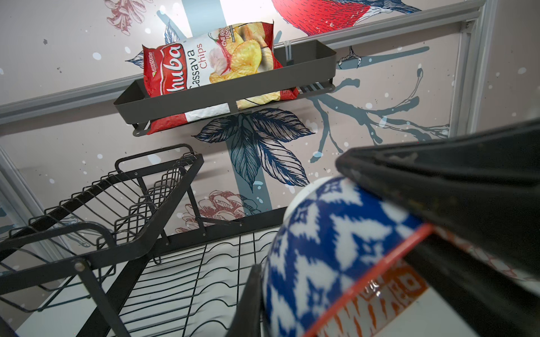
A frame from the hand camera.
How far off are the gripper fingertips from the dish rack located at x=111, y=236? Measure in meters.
0.156
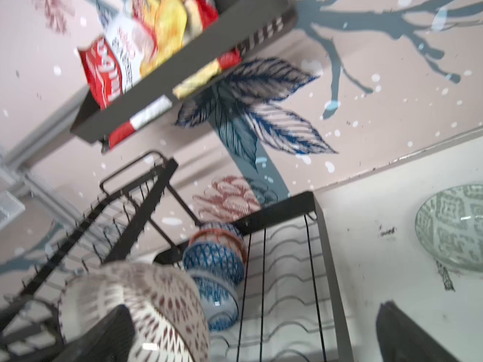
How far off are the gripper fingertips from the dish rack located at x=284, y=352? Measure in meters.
0.307
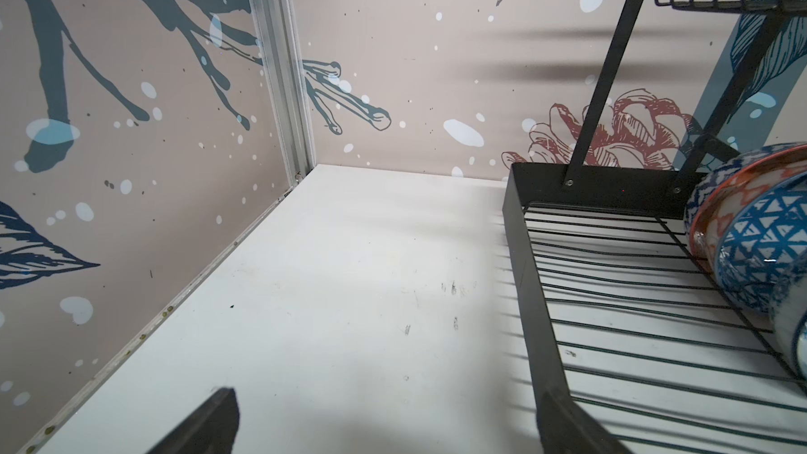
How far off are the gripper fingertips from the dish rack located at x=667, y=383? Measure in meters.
0.226
